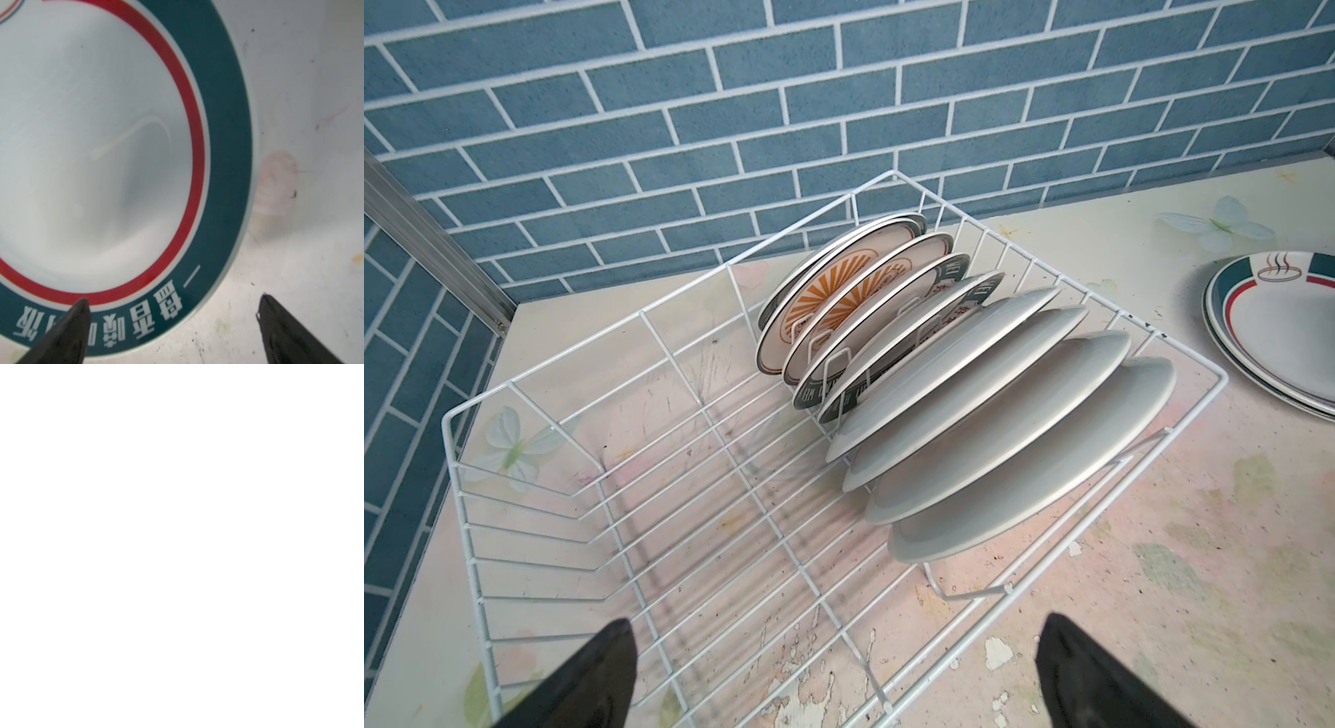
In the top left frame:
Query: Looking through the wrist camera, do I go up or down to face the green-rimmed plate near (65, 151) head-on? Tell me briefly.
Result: Up, toward the green-rimmed plate near (65, 151).
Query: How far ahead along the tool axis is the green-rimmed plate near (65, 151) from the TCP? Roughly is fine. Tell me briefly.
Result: Approximately 2 inches.
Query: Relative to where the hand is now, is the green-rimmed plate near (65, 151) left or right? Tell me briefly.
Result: I'd say left.
